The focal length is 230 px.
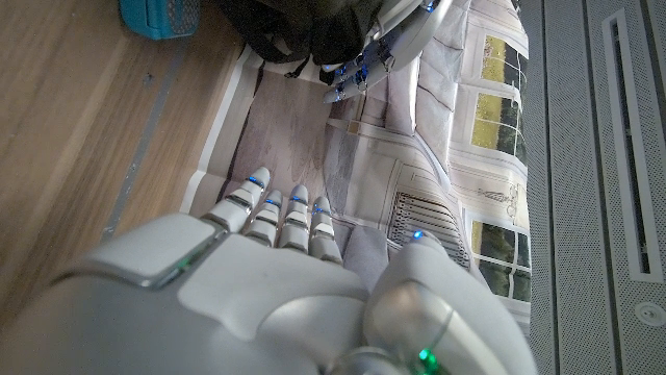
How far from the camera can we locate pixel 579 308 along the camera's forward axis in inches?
40.23

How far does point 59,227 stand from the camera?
18.1 cm

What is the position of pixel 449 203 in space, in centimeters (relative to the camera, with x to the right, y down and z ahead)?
(27.4, 2.2, 52.3)

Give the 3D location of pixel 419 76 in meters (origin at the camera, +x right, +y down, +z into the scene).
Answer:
(0.246, -0.289, 0.620)

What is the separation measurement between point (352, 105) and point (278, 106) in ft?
0.528

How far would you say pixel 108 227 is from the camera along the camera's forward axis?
0.776ft

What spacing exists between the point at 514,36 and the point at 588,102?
33.46 inches

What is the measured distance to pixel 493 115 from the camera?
2.187 feet

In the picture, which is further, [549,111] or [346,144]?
[549,111]

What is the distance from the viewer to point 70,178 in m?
0.179

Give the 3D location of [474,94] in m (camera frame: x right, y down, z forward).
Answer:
(0.429, -0.269, 0.680)

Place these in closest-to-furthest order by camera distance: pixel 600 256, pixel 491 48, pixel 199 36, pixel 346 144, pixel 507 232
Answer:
pixel 199 36
pixel 346 144
pixel 507 232
pixel 491 48
pixel 600 256

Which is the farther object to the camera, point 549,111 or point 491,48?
point 549,111

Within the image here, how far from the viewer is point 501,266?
0.619 meters

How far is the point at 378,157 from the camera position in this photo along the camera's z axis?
0.505 m

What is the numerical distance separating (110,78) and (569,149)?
69.36 inches

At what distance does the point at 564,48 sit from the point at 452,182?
146.1 cm

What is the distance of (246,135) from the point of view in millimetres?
479

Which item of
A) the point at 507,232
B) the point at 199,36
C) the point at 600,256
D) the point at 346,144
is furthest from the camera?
the point at 600,256

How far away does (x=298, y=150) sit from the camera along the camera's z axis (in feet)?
1.653

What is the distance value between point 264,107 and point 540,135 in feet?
5.251

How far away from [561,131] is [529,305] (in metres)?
1.139
